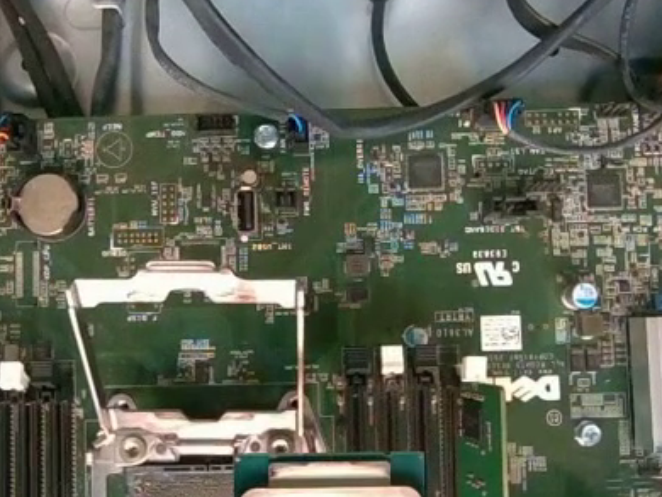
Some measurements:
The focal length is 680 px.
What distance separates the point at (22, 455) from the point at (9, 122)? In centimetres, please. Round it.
10

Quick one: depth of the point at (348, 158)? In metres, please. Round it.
0.22

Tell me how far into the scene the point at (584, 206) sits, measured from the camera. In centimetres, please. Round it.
22

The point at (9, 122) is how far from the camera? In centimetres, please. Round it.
20

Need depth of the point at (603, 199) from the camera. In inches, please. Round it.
9

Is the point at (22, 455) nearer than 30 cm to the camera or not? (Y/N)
Y

